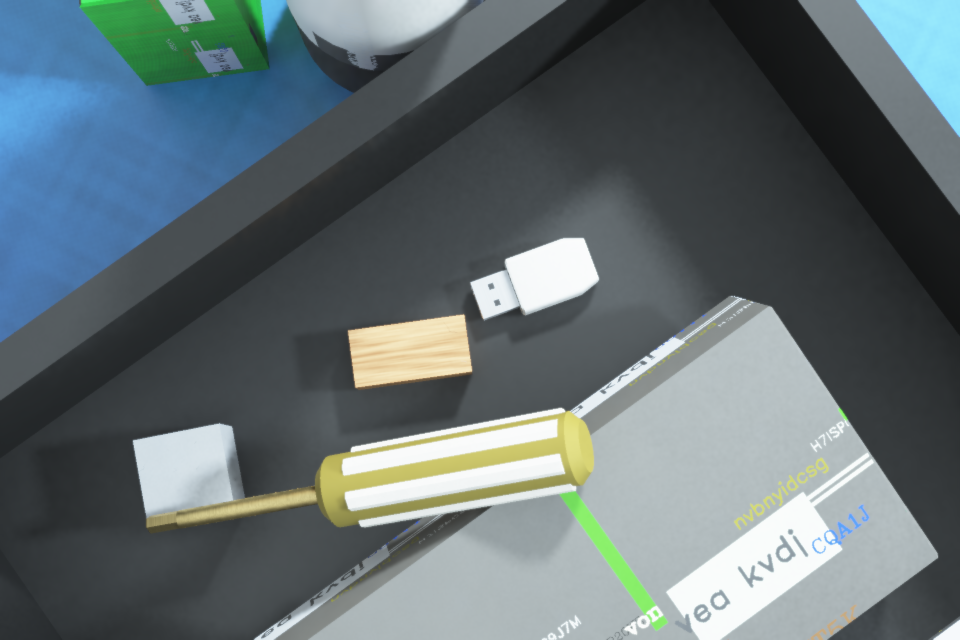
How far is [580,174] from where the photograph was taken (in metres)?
0.536

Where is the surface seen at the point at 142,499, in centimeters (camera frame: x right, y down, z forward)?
(-10.2, 5.4, 52.7)

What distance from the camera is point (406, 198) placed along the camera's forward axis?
0.536 meters

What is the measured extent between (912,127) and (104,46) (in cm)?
24.8

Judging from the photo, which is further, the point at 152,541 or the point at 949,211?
the point at 152,541

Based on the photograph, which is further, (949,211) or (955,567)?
(955,567)

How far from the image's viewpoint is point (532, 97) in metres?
0.538

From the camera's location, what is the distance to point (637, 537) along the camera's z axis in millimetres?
475

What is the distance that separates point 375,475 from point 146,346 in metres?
0.095

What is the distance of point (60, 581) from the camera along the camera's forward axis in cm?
52.5

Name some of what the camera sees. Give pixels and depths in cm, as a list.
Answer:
- cube (188, 469): 50.3 cm
- block (410, 352): 51.7 cm

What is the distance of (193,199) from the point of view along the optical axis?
53.9 centimetres

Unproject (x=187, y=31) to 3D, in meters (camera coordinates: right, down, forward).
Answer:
(-0.082, -0.081, 0.488)

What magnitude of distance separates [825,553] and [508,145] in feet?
0.515

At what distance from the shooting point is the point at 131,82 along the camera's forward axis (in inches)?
21.35

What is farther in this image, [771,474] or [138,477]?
[138,477]

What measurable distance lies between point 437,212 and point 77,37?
0.413 feet

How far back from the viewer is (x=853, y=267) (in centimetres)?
53.3
